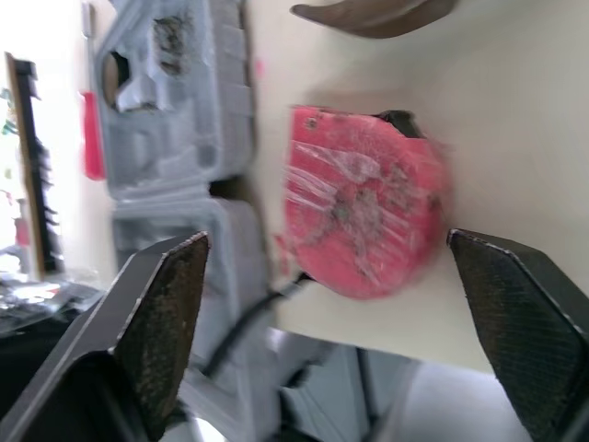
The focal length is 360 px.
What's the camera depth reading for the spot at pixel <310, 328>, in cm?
approximately 14.4cm
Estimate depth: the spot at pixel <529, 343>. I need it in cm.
approximately 6.5cm
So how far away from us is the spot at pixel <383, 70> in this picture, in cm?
approximately 10.5cm
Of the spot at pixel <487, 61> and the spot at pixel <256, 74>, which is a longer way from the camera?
the spot at pixel <256, 74>
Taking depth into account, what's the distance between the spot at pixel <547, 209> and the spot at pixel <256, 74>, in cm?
approximately 11.9cm
